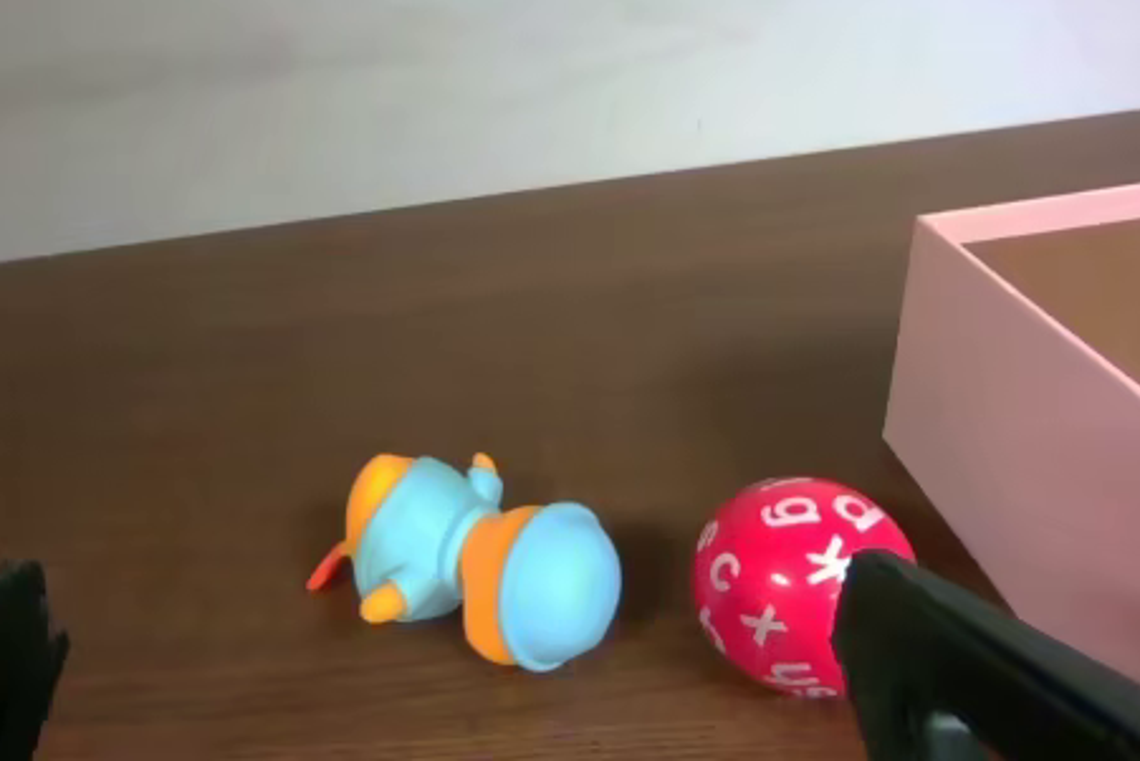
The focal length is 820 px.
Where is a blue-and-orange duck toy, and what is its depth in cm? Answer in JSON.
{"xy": [521, 562], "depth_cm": 25.4}
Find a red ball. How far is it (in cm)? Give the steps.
Pixel: (782, 537)
Endpoints: (742, 668), (838, 487)
Size in the image = √((838 − 742)² + (668 − 487)²) = 205 px
Real size ≈ 6.1 cm
Distance from the camera = focal length × real size / size in the image = 820 × 6.1 / 205 = 24.4 cm
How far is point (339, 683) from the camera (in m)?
0.280
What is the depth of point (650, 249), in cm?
51.0
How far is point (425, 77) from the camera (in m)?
0.581
